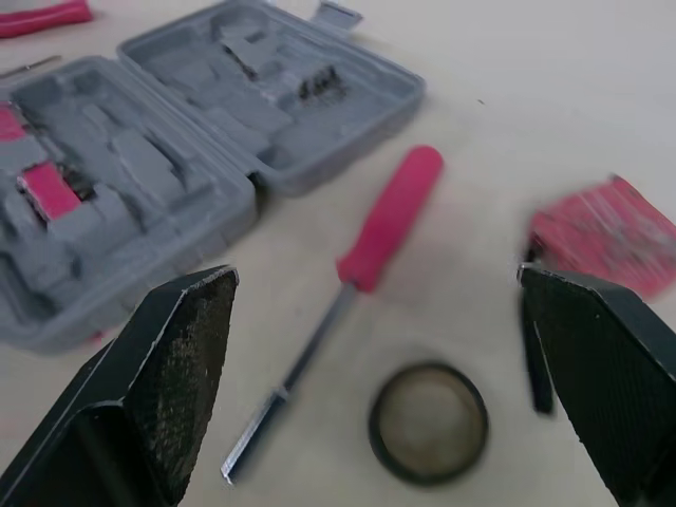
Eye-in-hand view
(1) the black tape roll how wide
(Unit: centimetres) Leave out the unit.
Solution: 4.7
